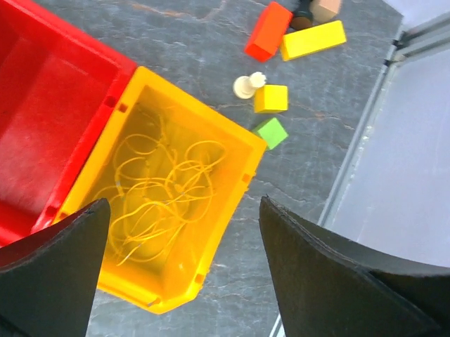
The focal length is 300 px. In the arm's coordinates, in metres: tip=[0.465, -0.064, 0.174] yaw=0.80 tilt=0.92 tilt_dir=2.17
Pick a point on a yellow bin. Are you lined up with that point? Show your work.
Yellow bin: at (200, 105)
Where the gripper would land, going straight down: (145, 187)
Gap right in the picture: about 0.033 m
Gap up in the picture: about 0.067 m
Picture right, in the arm's axes = (cos(yaw), sin(yaw)) = (cos(0.80), sin(0.80)) = (0.697, 0.717)
Picture up, in the arm's axes = (-sin(yaw), cos(yaw)) = (-0.717, 0.697)
Move = gap right * picture right + gap up * picture up = 0.033 * (0.697, 0.717) + 0.067 * (-0.717, 0.697) = (-0.025, 0.070) m
New position = tip + move = (0.465, -0.064) + (-0.025, 0.070) = (0.440, 0.006) m
Length of the move = sqrt((-0.025)^2 + 0.070^2) = 0.074 m
Lined up (within 0.02 m)? 0.074 >= 0.02, so no
